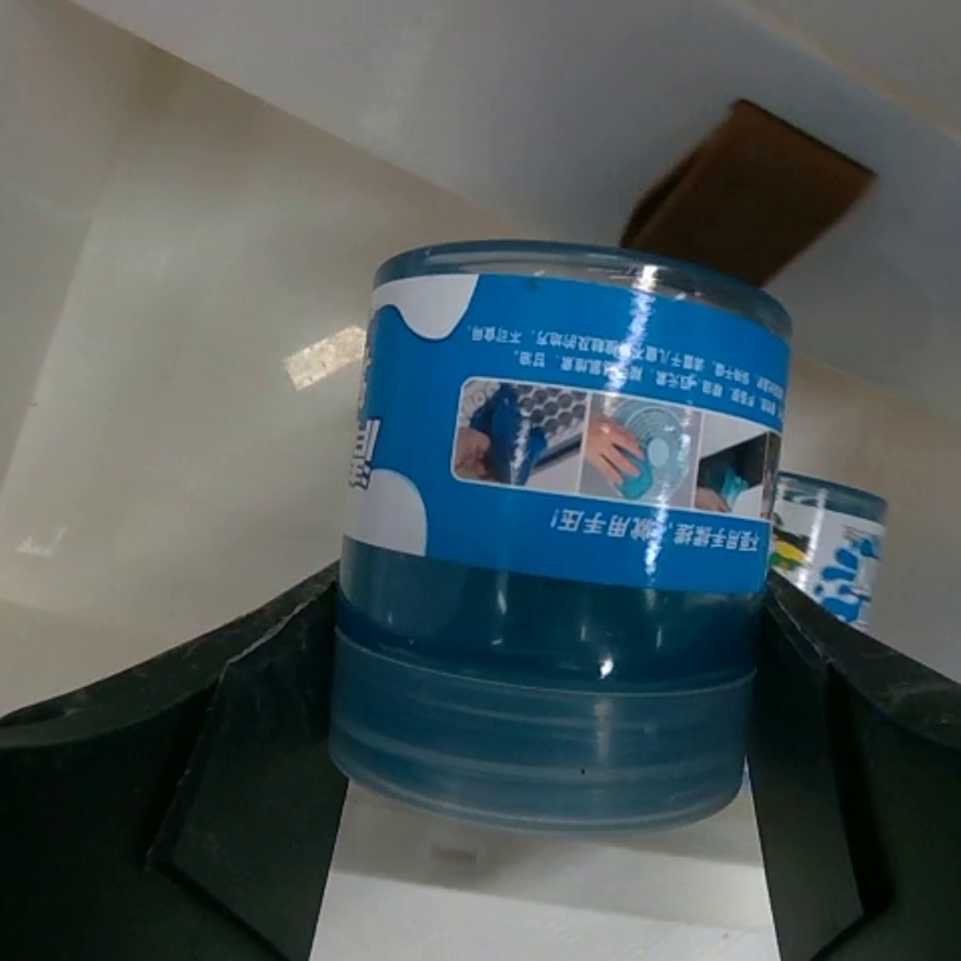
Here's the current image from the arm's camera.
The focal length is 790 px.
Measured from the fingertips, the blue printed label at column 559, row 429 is 0.060 meters away.
